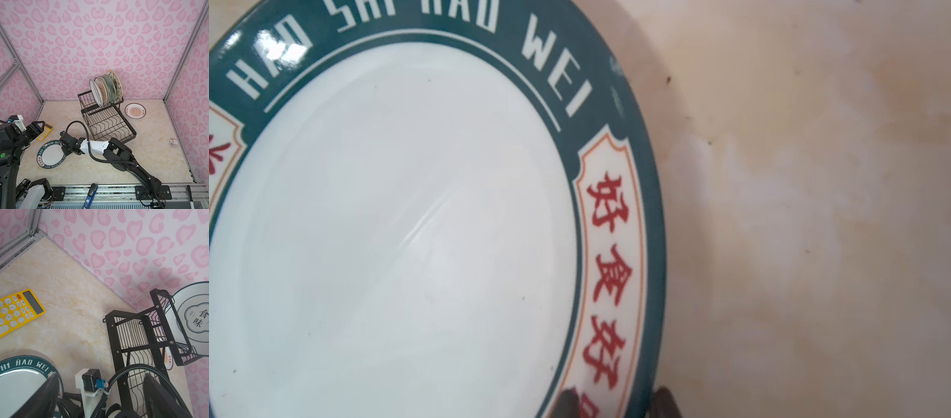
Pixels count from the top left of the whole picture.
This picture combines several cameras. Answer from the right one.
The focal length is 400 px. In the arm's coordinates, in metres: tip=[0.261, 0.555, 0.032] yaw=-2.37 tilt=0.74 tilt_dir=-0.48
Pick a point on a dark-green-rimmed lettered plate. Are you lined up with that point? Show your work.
Dark-green-rimmed lettered plate: at (387, 271)
Going straight down, the gripper lands at: (606, 413)
Gap right in the image ≈ -0.076 m
Gap up in the image ≈ 0.032 m
Image right, in the arm's axes = (cos(yaw), sin(yaw)) = (cos(-2.37), sin(-2.37)) = (-0.717, -0.697)
Image up, in the arm's axes = (-sin(yaw), cos(yaw)) = (0.697, -0.717)
Move = gap right × image right + gap up × image up = -0.076 × (-0.717, -0.697) + 0.032 × (0.697, -0.717) = (0.077, 0.030) m
New position = tip + move = (0.261, 0.555) + (0.077, 0.030) = (0.338, 0.585) m
Length of the move = √(0.077² + 0.030²) = 0.083 m
Lined up (within 0.02 m)? 0.083 ≥ 0.02, so no
